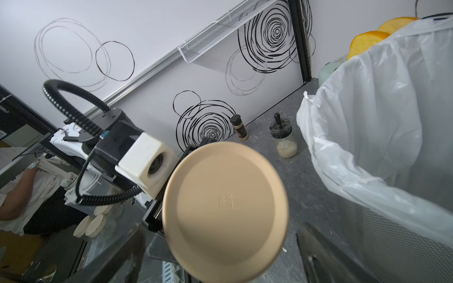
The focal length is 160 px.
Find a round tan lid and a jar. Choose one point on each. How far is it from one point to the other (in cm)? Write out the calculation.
Round tan lid: pixel (225, 211), depth ~ 9.8 cm
Jar: pixel (280, 128), depth ~ 46.1 cm
Gap across the image ~ 18.6 cm
Depth gap = 46.1 - 9.8 = 36.3 cm
Straight-line distance = sqrt(gap across the image**2 + depth gap**2) = sqrt(18.6**2 + 36.3**2) = 40.8 cm
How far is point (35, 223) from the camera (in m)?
1.165
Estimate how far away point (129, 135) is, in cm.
12.0
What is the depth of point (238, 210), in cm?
9.9
